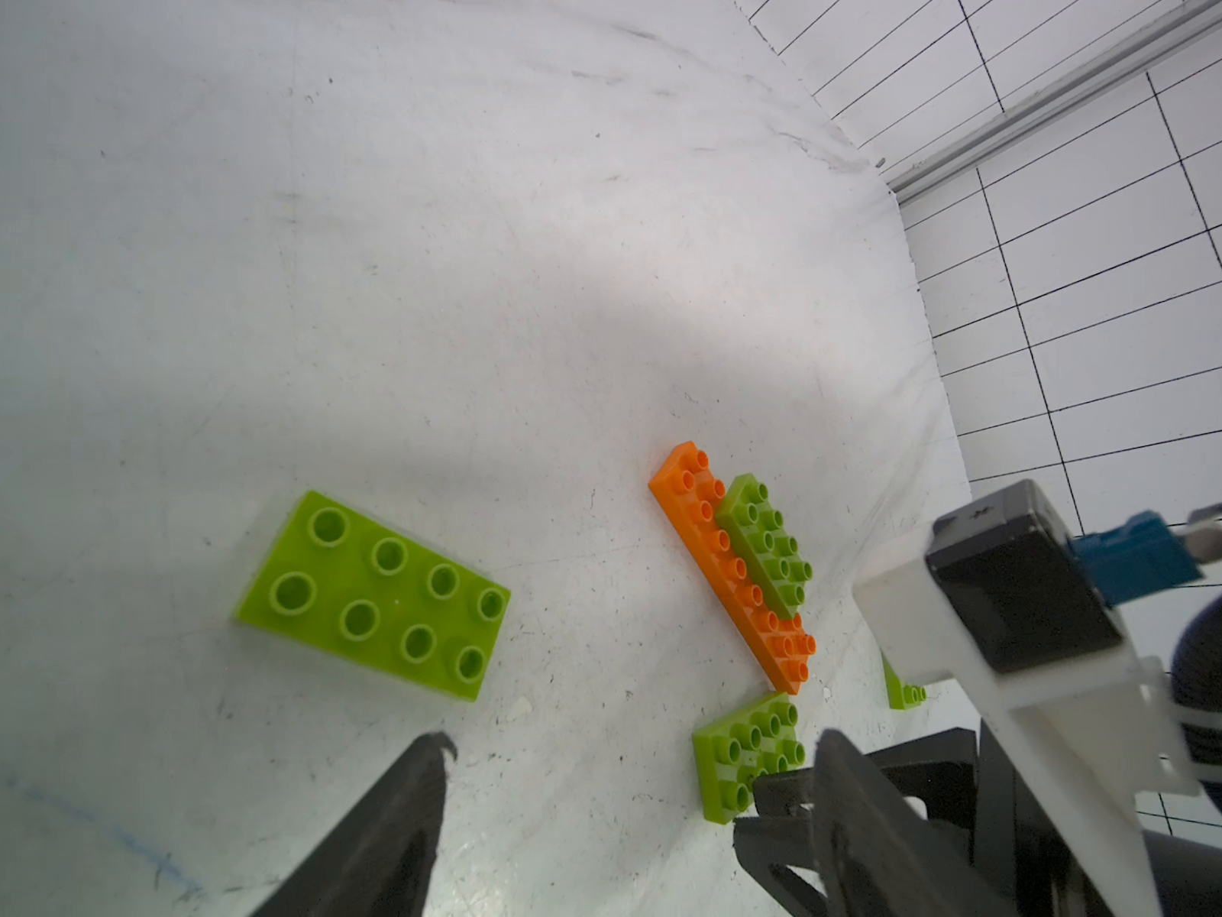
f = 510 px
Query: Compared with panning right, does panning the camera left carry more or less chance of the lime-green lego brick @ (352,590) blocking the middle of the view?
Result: more
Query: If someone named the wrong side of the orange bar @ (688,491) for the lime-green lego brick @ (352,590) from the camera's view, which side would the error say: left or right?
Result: right
